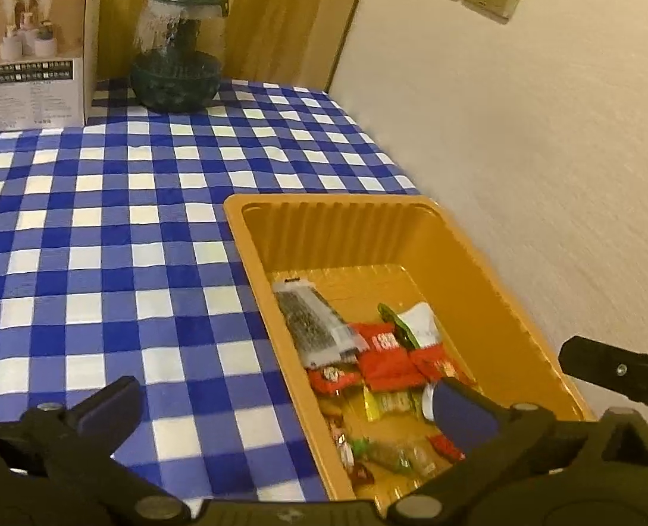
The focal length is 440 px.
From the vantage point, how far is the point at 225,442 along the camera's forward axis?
0.262m

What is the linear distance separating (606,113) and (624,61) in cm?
5.6

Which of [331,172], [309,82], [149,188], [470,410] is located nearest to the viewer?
[470,410]

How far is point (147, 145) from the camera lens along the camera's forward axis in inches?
18.85

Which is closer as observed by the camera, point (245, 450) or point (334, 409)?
point (245, 450)

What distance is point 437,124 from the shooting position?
21.32 inches

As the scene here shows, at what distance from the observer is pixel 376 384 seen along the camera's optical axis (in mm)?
300

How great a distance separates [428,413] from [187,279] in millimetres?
217

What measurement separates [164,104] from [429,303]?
0.411 meters

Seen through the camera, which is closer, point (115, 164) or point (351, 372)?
point (351, 372)

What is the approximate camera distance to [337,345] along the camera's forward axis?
12.15 inches

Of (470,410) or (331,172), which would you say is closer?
(470,410)

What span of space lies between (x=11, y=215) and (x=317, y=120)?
1.474 feet

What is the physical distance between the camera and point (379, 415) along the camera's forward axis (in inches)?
11.96

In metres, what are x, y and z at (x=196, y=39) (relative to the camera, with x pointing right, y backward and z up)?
(-0.152, -0.480, 0.276)

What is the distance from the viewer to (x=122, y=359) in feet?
0.921

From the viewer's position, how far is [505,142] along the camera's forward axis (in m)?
0.449

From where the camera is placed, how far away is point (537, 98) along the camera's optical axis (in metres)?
0.404

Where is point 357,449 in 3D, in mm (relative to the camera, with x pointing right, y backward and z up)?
(23, -266, -119)

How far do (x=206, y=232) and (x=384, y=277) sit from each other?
0.175 meters

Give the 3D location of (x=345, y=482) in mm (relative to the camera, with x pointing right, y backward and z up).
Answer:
(12, -200, -108)

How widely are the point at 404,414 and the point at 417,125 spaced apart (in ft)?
1.315

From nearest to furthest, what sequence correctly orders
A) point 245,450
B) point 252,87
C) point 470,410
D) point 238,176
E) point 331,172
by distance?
point 470,410 < point 245,450 < point 238,176 < point 331,172 < point 252,87
